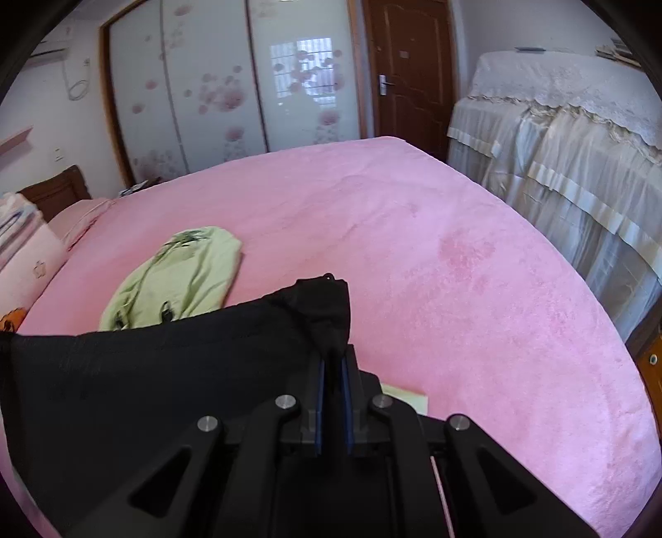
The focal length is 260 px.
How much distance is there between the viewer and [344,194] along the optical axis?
0.553m

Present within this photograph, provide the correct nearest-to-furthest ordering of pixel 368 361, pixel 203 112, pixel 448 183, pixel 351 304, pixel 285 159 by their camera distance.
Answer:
1. pixel 368 361
2. pixel 351 304
3. pixel 448 183
4. pixel 285 159
5. pixel 203 112

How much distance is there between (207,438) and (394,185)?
24.07 inches

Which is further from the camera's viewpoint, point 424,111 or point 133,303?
point 424,111

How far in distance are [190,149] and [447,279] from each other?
2.133 meters

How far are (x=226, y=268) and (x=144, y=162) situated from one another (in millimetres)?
2249

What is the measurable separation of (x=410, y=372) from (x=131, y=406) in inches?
9.89

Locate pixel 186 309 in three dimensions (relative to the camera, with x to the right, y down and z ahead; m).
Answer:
(-0.181, 0.031, 0.278)

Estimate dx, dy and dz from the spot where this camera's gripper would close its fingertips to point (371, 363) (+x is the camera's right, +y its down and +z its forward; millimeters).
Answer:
(36, 38, 101)

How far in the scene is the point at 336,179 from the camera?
0.655 m

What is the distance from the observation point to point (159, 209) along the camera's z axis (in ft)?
2.451

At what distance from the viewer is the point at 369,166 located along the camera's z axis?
0.719 m

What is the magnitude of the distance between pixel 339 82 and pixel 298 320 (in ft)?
6.236

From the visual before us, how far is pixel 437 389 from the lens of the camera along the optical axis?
197mm

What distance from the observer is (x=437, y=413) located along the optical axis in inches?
7.08

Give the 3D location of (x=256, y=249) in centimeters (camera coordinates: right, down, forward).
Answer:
(-12.6, -5.9, 41.2)

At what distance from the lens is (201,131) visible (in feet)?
4.996

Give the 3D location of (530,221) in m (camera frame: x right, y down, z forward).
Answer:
(0.796, -0.253, 0.761)

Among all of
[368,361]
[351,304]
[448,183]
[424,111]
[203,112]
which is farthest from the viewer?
[424,111]

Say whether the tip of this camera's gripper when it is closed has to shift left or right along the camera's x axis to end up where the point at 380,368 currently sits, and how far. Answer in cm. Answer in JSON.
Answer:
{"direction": "right", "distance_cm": 4.4}

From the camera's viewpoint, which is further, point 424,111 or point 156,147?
point 424,111

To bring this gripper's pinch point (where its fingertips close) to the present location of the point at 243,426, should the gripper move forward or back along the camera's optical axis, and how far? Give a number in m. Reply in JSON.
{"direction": "back", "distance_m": 0.067}

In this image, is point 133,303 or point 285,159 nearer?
point 133,303

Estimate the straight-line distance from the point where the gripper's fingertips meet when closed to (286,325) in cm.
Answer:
6.3

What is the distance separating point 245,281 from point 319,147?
94.4cm

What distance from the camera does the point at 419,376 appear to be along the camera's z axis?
210 mm

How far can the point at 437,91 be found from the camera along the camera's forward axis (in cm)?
187.5
